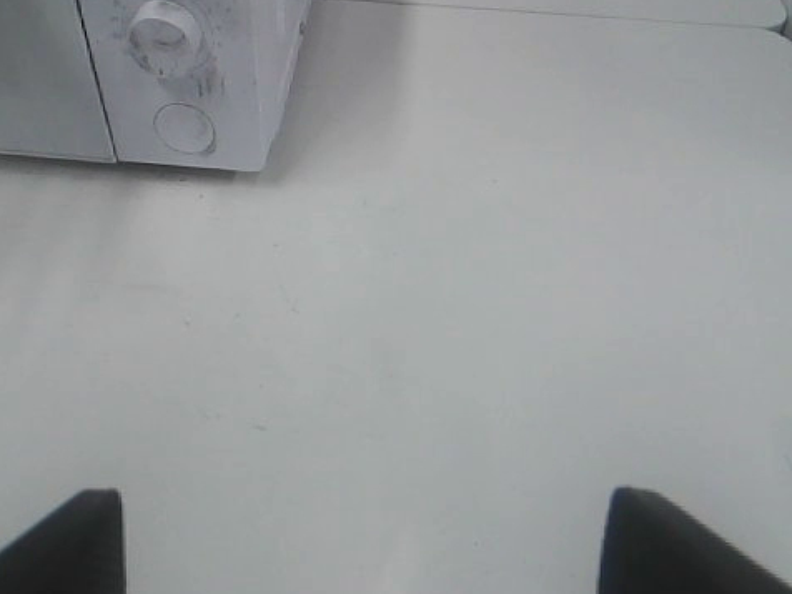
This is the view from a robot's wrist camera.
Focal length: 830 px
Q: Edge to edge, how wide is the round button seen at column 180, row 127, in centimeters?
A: 3.6 cm
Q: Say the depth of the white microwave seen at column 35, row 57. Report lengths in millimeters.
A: 470 mm
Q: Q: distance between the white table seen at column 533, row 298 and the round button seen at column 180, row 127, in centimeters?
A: 23.2 cm
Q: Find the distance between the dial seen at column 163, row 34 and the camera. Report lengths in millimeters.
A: 433 mm
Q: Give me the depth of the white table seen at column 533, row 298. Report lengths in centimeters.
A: 48.0 cm
